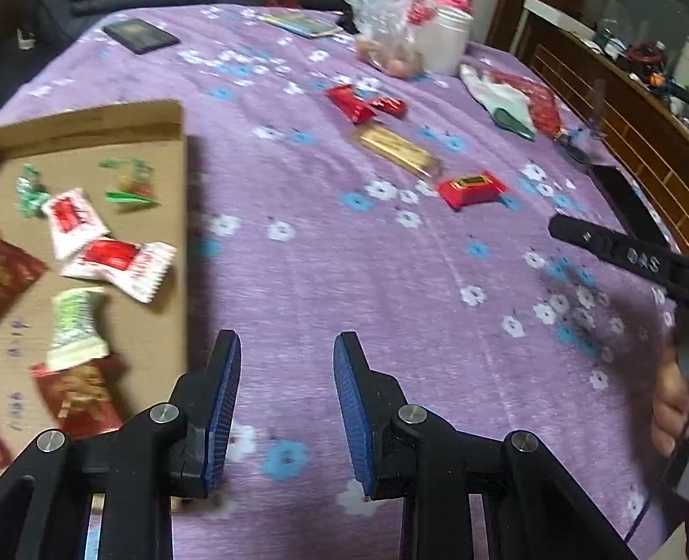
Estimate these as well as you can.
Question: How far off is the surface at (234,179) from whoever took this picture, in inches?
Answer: I'd say 11.2in.

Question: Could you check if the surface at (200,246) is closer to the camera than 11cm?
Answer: no

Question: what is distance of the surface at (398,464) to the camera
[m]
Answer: Around 0.073m.

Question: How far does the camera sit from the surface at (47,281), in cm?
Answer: Roughly 18.9cm from the viewpoint.

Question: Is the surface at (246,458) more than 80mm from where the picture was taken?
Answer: yes

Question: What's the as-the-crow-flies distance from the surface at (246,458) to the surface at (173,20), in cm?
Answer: Somewhere around 66.7cm.

